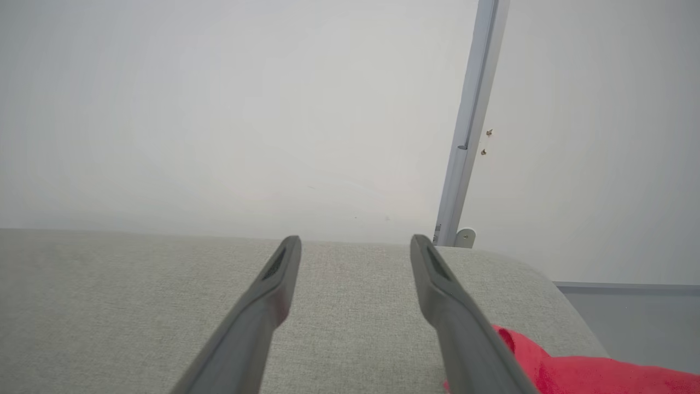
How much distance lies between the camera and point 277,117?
45.9 cm

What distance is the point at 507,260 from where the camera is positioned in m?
0.38

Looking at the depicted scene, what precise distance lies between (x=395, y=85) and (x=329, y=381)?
39.7cm

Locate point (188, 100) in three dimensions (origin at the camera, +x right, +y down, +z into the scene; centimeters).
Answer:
(-26.7, -15.9, 44.5)

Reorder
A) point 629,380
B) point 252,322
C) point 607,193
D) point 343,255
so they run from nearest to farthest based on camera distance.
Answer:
point 252,322, point 629,380, point 343,255, point 607,193

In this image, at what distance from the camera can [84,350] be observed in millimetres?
234

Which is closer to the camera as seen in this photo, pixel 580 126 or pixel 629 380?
pixel 629 380

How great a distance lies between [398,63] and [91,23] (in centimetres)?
47.0

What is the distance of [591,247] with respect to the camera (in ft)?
1.98

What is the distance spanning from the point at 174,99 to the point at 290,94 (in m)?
0.20

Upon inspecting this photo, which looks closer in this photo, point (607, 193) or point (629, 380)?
point (629, 380)

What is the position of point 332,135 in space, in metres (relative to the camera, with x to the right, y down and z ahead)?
(-0.029, -0.106, 0.473)

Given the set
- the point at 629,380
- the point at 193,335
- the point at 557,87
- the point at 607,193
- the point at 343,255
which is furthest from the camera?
the point at 607,193

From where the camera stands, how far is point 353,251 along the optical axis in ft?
1.24

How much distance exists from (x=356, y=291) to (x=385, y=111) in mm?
291

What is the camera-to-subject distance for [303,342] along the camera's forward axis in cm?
25.0

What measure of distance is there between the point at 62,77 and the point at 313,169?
44.4cm

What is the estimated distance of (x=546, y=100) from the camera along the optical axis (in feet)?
1.50

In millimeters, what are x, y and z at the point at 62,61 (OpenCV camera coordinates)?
(-465, -219, 412)

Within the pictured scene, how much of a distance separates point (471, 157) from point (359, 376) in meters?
0.42

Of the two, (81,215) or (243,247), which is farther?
(81,215)

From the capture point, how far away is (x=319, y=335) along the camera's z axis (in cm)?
25.6

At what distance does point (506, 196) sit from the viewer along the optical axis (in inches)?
21.58
